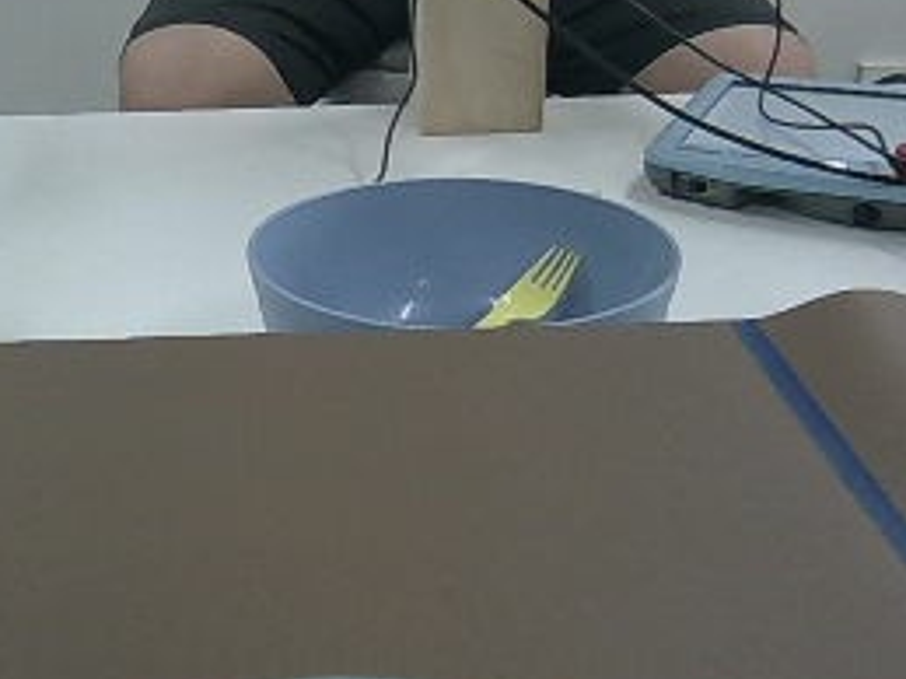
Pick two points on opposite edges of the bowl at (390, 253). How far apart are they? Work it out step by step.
True size ≈ 19.6 cm
Opposite edges: (249, 258), (676, 247)
Apparent size = √((676 - 249)² + (258 - 247)²) = 427 px
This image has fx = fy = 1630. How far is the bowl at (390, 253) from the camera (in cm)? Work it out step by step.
Depth = focal length · true size / apparent size = 1630 · 19.6 / 427 = 74.8 cm
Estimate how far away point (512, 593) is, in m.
0.476
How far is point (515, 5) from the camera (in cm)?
118.5
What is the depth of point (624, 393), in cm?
59.0
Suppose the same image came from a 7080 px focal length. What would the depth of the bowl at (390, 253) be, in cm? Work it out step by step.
Depth = focal length · true size / apparent size = 7080 · 19.6 / 427 = 325.0 cm
